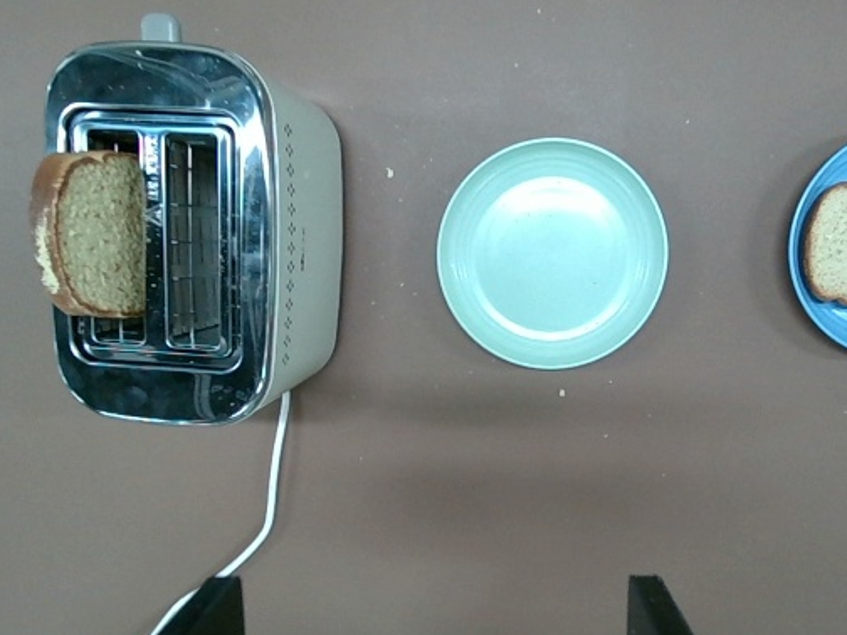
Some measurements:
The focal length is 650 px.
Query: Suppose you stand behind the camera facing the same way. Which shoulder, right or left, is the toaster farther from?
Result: right
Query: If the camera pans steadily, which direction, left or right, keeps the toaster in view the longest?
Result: left
